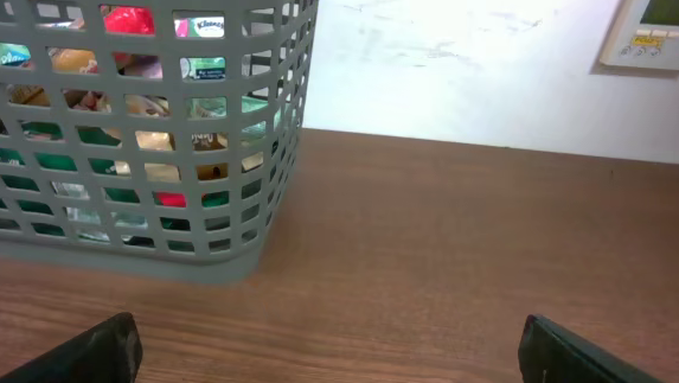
Operator: Tell me if the container at (110, 247) is farther away than the spot at pixel (249, 106).
Robot: Yes
Operator: What is the depth value of the spot at pixel (378, 190)? Tell me briefly.
Robot: The spot at pixel (378, 190) sits about 481 millimeters away.
Operator: At what distance from the camera does the white wall panel at (660, 21) appear? Tell me briefly.
Robot: 508 millimeters from the camera.
Operator: Is the spot at pixel (417, 326) in front of the spot at pixel (532, 225), as seen from the camera?
Robot: Yes
